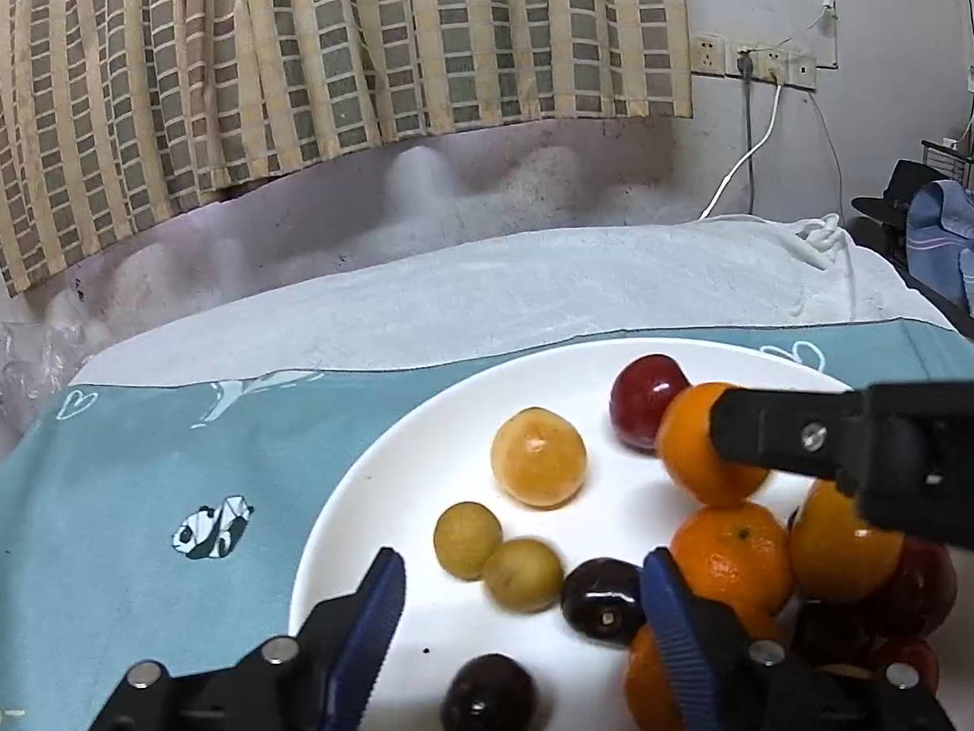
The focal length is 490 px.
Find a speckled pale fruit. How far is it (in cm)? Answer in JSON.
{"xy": [536, 450], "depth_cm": 18.8}
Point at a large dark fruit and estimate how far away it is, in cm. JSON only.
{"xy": [492, 699], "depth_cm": 11.6}
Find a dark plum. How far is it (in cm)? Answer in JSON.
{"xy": [603, 591], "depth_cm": 14.0}
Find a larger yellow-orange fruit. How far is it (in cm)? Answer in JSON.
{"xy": [683, 446], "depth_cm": 14.1}
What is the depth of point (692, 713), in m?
0.073
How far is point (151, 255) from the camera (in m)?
0.749
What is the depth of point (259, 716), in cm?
5.6
